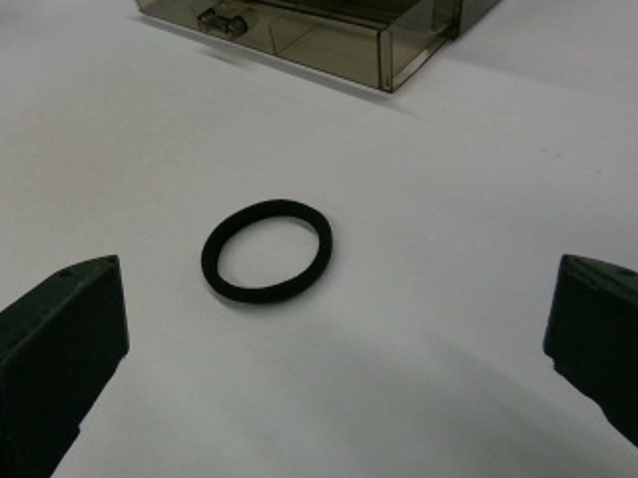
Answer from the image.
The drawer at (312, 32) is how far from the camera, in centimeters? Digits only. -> 21.3
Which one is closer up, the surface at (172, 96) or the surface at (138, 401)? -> surface at (138, 401)
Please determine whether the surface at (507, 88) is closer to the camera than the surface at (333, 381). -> no
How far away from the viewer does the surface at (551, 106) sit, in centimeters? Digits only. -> 19.1
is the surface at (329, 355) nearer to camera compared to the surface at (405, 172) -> yes
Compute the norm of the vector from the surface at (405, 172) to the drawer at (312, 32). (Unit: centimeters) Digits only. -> 9.0
